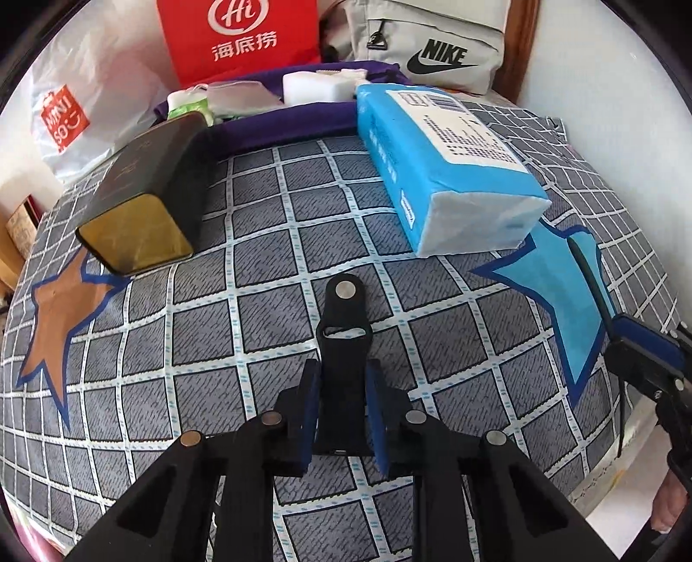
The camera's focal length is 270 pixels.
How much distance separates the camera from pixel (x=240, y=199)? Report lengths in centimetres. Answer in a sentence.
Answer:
Relative to the camera, pixel (x=240, y=199) sits at a depth of 18.4 cm.
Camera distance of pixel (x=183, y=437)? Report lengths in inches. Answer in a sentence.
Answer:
Measured from the camera, pixel (x=183, y=437) is 2.5 in away.
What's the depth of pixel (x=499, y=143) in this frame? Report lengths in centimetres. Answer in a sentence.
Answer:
The distance from the camera to pixel (x=499, y=143) is 13.4 cm.
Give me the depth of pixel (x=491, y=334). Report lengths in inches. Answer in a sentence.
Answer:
Seen from the camera, pixel (x=491, y=334) lies at a depth of 5.2 in.
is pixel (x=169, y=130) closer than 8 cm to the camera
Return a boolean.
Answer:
false
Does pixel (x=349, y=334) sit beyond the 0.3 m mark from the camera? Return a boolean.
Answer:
false
